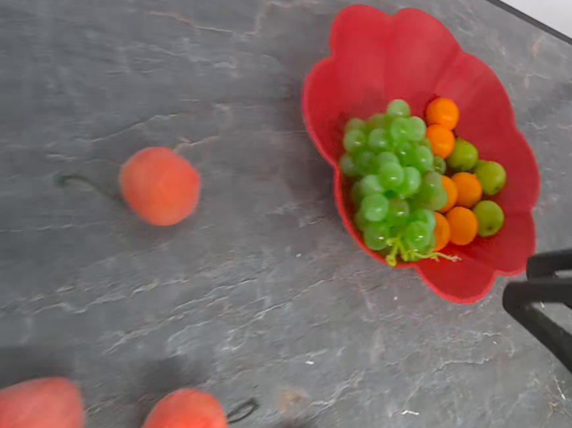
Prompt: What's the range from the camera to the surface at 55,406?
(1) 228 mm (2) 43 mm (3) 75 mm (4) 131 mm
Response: (1)

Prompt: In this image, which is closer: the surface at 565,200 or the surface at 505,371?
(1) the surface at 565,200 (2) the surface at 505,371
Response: (2)

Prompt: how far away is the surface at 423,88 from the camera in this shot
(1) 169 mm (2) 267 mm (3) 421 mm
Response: (3)

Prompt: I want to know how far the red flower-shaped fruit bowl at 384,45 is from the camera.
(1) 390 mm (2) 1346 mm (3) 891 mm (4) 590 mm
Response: (1)

